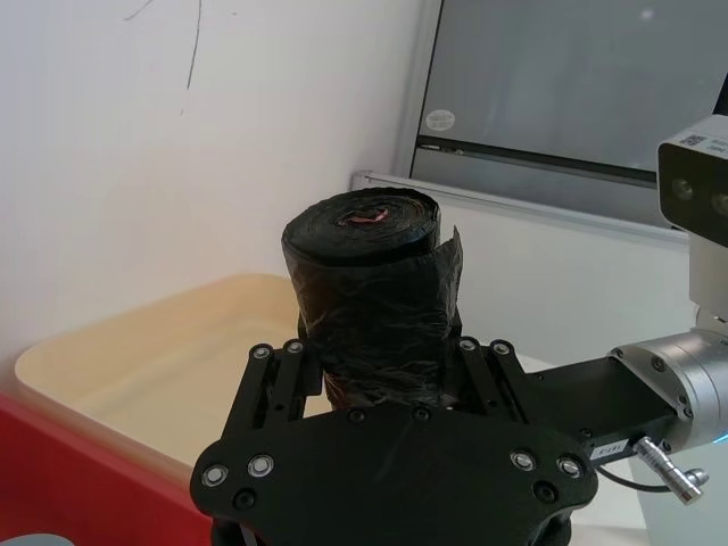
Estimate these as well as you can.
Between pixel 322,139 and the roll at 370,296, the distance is six hundred seventeen millimetres.
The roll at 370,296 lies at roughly one hundred forty-six millimetres from the camera.
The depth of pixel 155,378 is four hundred eighty-eight millimetres.
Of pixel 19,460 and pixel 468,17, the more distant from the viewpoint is pixel 468,17.
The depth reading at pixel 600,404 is two hundred millimetres.
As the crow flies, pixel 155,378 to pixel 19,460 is two hundred two millimetres.
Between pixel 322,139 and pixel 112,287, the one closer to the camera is pixel 112,287.
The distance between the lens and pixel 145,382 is four hundred seventy-five millimetres.
